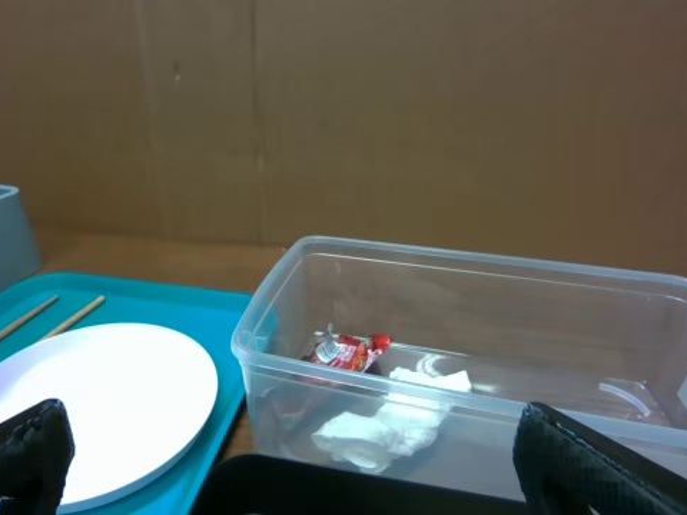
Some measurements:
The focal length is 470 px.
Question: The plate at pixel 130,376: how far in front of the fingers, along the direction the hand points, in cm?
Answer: 23.0 centimeters.

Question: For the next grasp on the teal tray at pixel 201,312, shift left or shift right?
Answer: Left.

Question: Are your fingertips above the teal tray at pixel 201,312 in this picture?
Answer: No.

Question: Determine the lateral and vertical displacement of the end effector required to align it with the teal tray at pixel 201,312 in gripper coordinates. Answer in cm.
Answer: 9.5 centimeters to the left and 18.2 centimeters down.

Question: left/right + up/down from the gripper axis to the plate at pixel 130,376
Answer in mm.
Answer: 132 millimeters to the left and 176 millimeters down.

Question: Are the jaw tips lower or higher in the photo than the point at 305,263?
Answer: Lower.

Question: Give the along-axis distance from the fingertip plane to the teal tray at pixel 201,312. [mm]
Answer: 340 millimeters.

